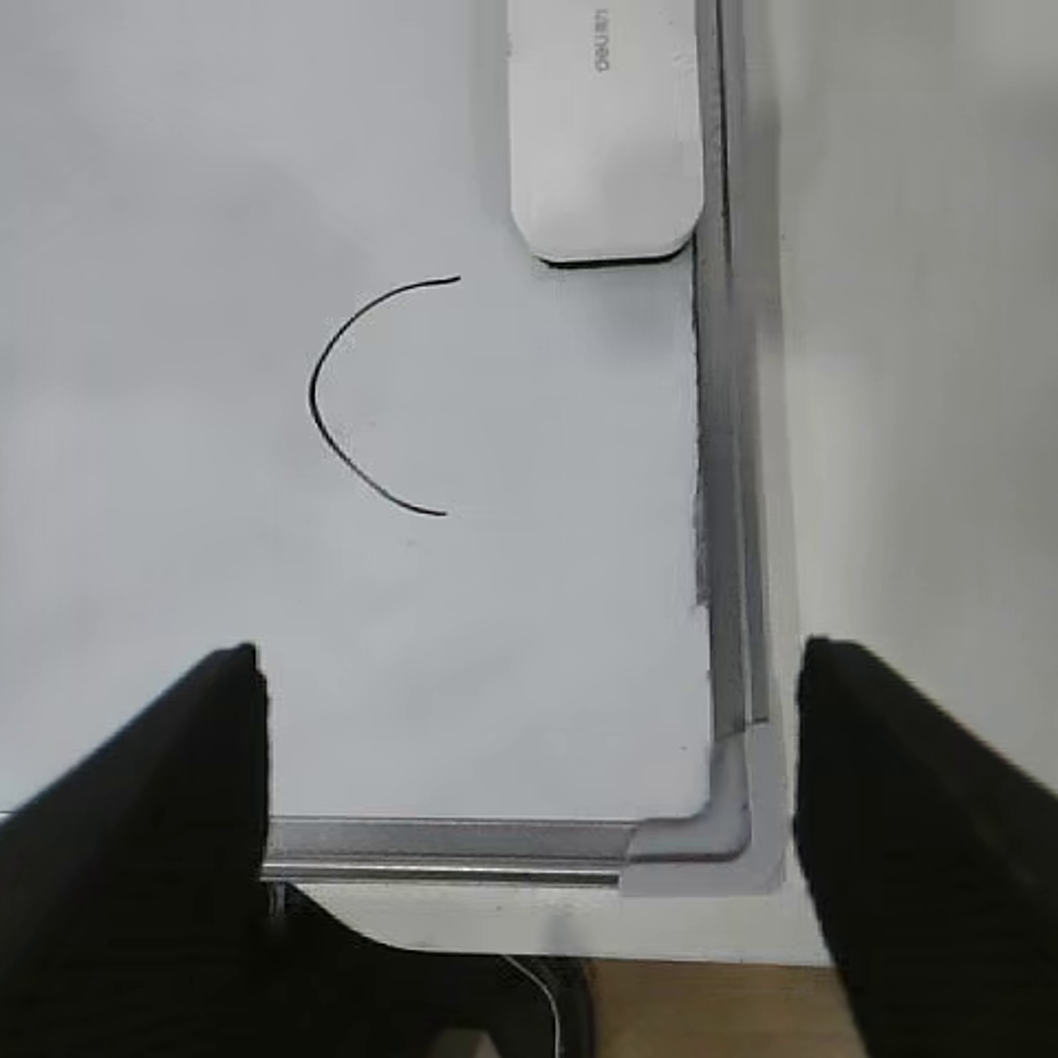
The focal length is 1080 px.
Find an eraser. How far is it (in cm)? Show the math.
Location: (598, 133)
Endpoints: (508, 132), (702, 132)
Apparent span = 702 − 508 = 194 px
Real span ≈ 6.4 cm
Distance = focal length × real span / apparent span = 1080 × 6.4 / 194 = 35.6 cm
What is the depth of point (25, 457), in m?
0.366
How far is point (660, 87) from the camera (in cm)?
35.5
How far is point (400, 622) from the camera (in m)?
0.339
